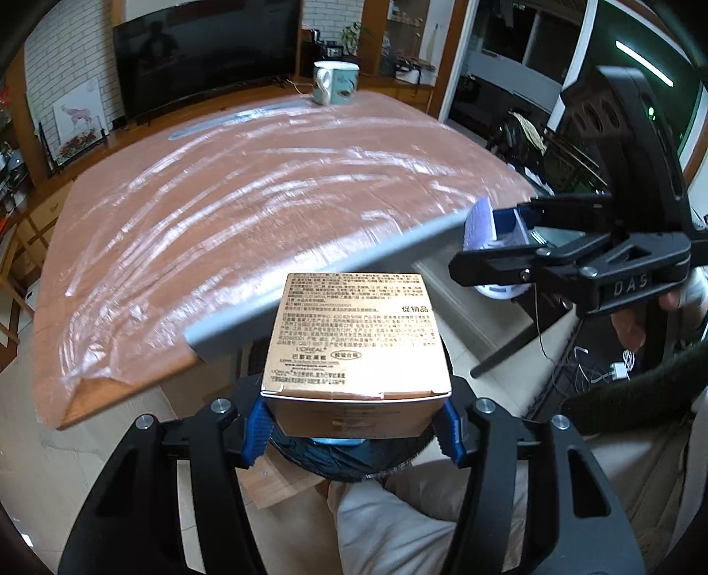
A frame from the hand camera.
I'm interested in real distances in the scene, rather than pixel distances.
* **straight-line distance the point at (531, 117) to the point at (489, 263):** 356 cm
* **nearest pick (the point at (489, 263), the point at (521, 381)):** the point at (489, 263)
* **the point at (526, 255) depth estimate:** 10 cm
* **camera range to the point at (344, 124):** 37 cm
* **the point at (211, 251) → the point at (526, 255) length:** 22 cm
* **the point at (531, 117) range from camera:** 221 cm
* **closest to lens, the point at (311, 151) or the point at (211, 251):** the point at (211, 251)
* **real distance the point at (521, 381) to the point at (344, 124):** 111 cm
